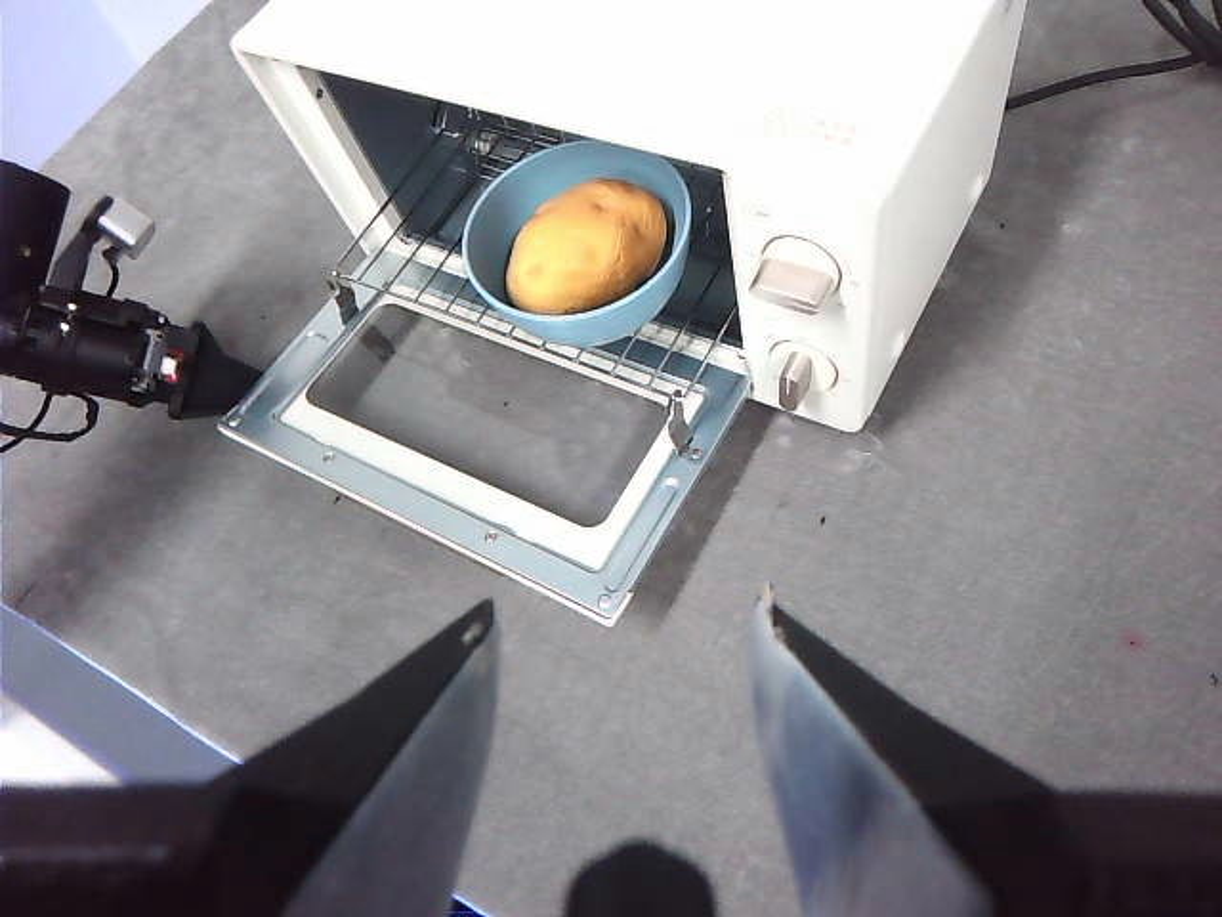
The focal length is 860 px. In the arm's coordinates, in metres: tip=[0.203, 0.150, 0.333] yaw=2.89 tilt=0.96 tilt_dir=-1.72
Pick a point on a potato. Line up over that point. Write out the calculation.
Potato: at (587, 247)
Where the gripper would land: (719, 894)
Error right in the picture ≈ -0.043 m
Error up in the picture ≈ 0.266 m
Picture right, in the arm's axes = (cos(yaw), sin(yaw)) = (cos(2.89), sin(2.89)) = (-0.969, 0.249)
Picture up, in the arm's axes = (-sin(yaw), cos(yaw)) = (-0.249, -0.969)
Move = error right · picture right + error up · picture up = -0.043 · (-0.969, 0.249) + 0.266 · (-0.249, -0.969) = (-0.025, -0.268) m
New position = tip + move = (0.203, 0.150) + (-0.025, -0.268) = (0.178, -0.118) m
Length of the move = √((-0.025)² + (-0.268)²) = 0.269 m
Lined up already (within 0.02 m)? 0.269 ≥ 0.02, so no
